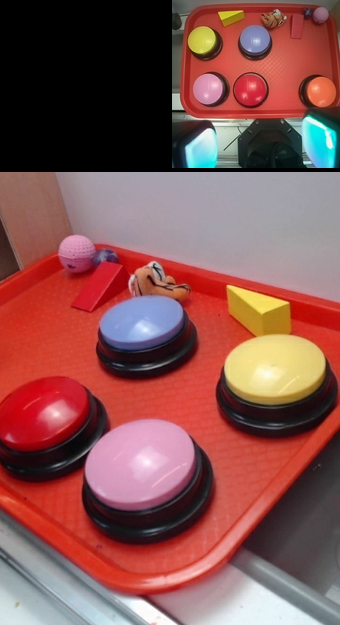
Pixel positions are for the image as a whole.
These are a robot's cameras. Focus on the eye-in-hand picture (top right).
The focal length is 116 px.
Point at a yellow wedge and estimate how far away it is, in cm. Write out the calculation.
Pixel: (231, 17)
Edges: (220, 19), (242, 10)
Size in pixels = sqrt((242 - 220)**2 + (19 - 10)**2) = 24 px
Actual size ~ 6.0 cm
Distance from the camera = focal length * actual size / size in pixels = 116 * 6.0 / 24 = 29.0 cm
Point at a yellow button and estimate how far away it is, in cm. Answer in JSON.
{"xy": [203, 42], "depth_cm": 27.1}
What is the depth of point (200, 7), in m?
0.30
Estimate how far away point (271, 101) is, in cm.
28.9
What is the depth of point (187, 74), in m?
0.29
